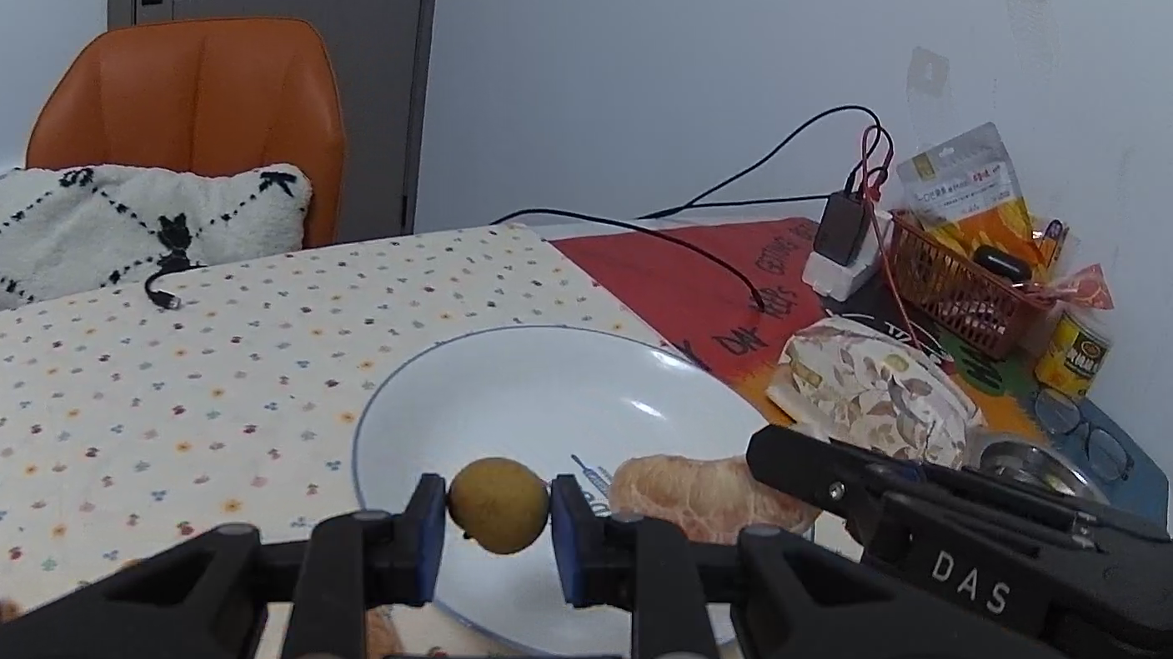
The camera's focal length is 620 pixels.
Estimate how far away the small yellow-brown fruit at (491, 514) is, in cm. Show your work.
True span ≈ 2.3 cm
Edge pixels: (475, 541), (522, 465)
Span in pixels = √((522 - 475)² + (541 - 465)²) = 89 px
Distance from the camera = focal length · true span / span in pixels = 620 · 2.3 / 89 = 16.0 cm
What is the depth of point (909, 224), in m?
0.560
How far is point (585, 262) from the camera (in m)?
0.537
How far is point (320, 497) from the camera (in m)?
0.277
